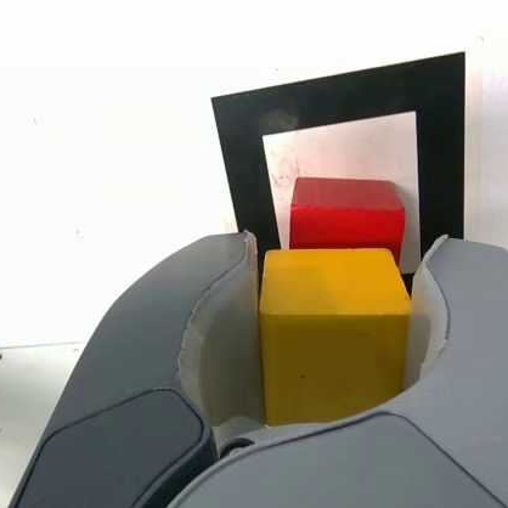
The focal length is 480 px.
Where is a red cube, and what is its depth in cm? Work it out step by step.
Pixel: (336, 213)
Edge pixels: (292, 207), (403, 224)
Size in pixels = √((403 - 292)² + (224 - 207)²) = 112 px
Physical size ≈ 3.9 cm
Depth = focal length · physical size / size in pixels = 480 · 3.9 / 112 = 16.7 cm
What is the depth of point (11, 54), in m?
0.194
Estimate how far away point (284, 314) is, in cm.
12.0
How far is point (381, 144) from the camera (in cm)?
19.2
